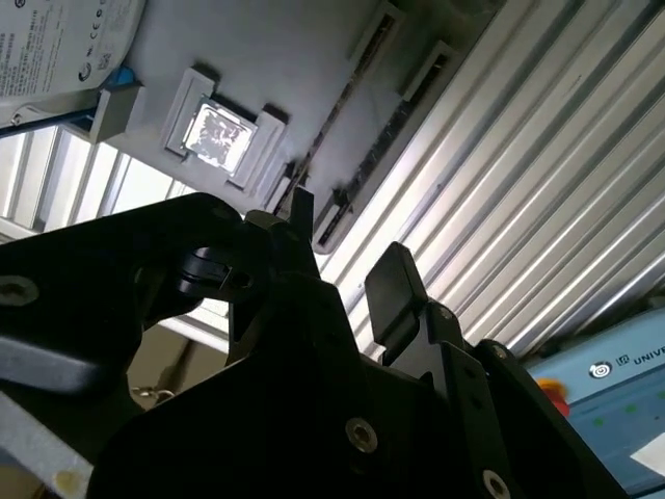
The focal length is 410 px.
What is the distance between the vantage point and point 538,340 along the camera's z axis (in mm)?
349

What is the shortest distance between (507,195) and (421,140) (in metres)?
0.075

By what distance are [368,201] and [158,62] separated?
0.517 ft

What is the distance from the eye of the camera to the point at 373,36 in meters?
0.220

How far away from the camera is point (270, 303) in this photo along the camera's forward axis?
0.317 feet

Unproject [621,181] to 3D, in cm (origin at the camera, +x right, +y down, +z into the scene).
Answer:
(20.2, -4.7, 28.3)

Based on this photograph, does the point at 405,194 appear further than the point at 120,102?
Yes

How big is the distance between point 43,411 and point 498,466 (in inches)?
2.79

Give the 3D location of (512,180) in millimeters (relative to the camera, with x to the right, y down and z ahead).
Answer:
(125, -47, 283)

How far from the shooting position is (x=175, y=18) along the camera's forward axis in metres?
0.231

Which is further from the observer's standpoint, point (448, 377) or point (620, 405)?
point (620, 405)

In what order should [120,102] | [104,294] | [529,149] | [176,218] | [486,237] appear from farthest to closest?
[486,237]
[529,149]
[120,102]
[176,218]
[104,294]

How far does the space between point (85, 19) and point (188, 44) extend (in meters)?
0.062

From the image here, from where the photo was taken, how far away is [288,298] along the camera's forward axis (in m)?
0.092

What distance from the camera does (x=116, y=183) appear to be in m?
0.287

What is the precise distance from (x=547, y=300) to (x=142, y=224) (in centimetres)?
32.5

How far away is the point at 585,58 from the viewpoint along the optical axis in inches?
9.71

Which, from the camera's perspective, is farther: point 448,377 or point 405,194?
point 405,194

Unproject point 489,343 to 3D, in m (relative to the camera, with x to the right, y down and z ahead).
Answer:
(0.044, 0.026, 0.114)

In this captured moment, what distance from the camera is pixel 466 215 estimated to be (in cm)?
29.6

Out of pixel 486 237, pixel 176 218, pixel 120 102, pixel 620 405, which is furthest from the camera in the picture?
pixel 620 405

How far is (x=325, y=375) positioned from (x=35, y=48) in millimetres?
184

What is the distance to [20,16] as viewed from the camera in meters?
0.150
